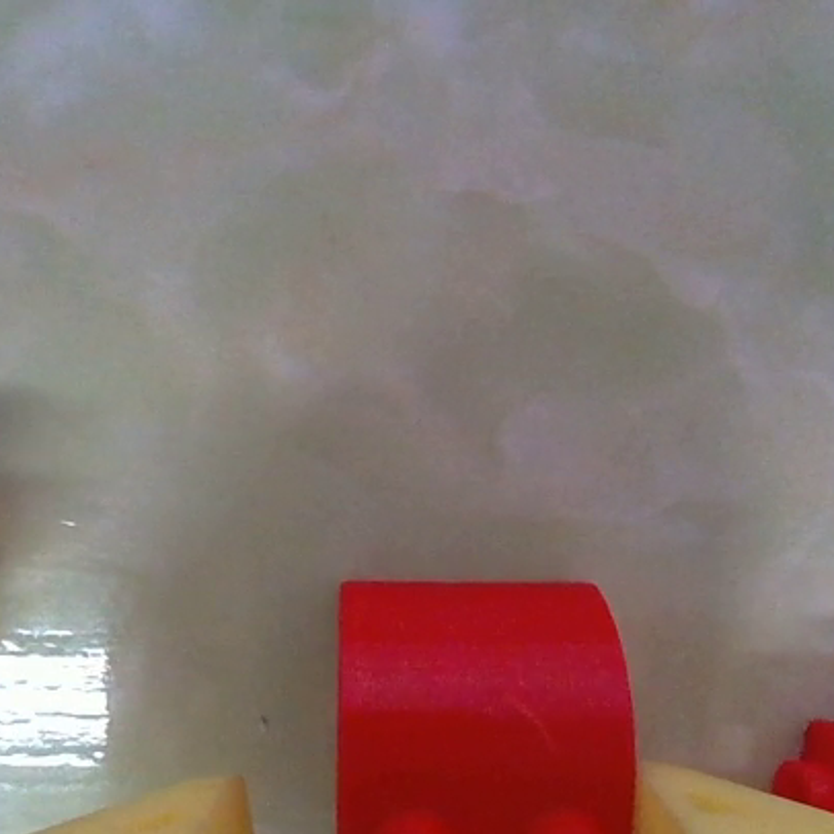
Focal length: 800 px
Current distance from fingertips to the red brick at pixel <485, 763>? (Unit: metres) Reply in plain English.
The straight-line distance between the gripper tips and the red brick at pixel <485, 763> is 0.018 metres.
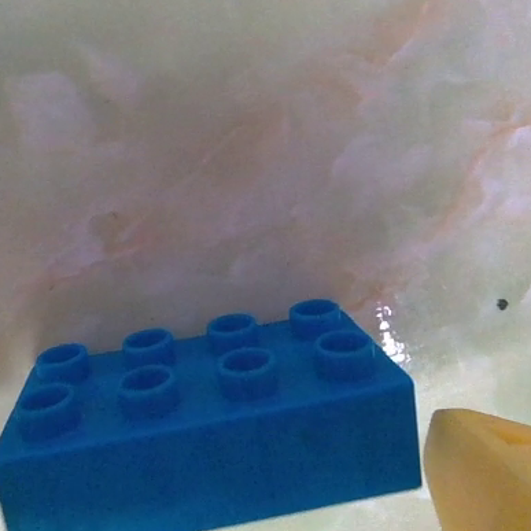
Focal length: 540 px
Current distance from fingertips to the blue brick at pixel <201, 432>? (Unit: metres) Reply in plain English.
The straight-line distance between the gripper tips and the blue brick at pixel <201, 432> is 0.017 metres.
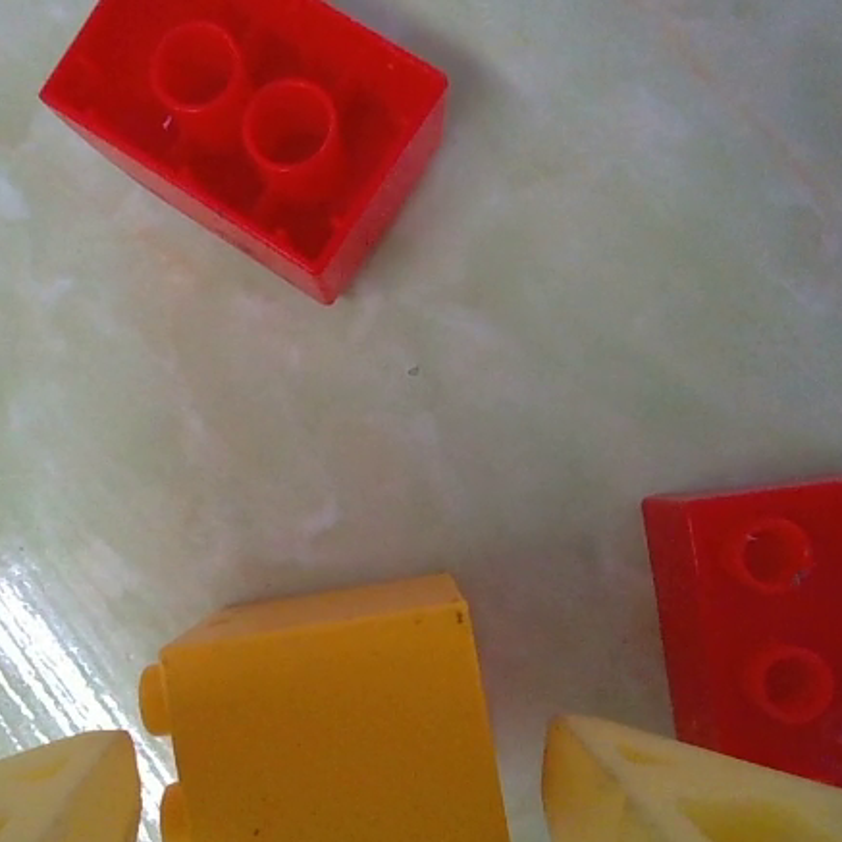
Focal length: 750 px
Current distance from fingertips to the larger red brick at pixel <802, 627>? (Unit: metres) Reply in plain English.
The straight-line distance between the gripper tips and the larger red brick at pixel <802, 627> is 0.061 metres.
